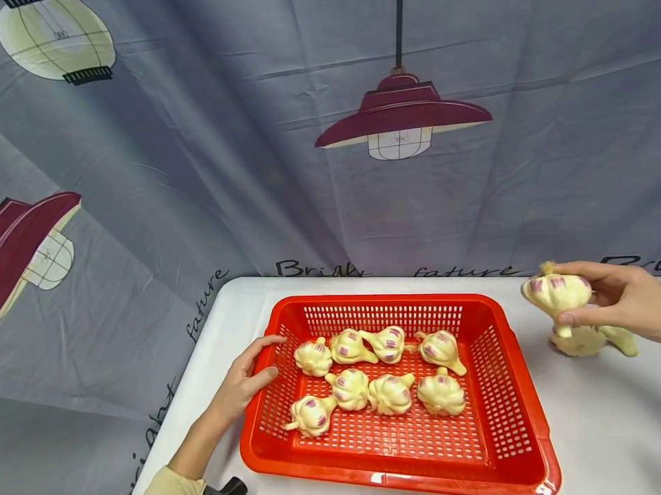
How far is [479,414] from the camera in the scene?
1.550 feet

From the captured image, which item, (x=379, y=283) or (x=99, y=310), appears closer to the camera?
(x=99, y=310)

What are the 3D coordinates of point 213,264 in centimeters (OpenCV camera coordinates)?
(-25.7, 4.1, 70.1)

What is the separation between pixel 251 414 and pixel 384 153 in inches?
16.37

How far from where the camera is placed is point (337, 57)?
0.34 m

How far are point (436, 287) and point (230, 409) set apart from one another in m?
0.43

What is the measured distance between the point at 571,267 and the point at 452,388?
0.23m

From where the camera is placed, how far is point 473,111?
1.258 feet

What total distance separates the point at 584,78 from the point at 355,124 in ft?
0.79

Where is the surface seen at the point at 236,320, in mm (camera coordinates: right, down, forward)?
(-194, 167, 662)

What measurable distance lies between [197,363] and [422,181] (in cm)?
53.0

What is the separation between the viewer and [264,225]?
0.57 meters

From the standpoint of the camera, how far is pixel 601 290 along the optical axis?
0.39m

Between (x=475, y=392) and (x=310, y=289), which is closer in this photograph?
(x=475, y=392)

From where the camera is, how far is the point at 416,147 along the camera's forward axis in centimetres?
42.1

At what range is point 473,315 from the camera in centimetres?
50.6

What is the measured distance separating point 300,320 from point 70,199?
0.38 metres

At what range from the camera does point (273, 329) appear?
20.16 inches

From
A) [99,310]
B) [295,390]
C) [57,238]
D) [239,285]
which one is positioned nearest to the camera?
[57,238]

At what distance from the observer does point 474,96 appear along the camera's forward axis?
1.218 ft

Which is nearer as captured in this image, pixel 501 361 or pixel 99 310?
pixel 99 310

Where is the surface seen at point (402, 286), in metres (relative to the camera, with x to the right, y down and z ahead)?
(0.138, 0.084, 0.639)

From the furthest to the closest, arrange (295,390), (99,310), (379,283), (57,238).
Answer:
(379,283)
(295,390)
(99,310)
(57,238)
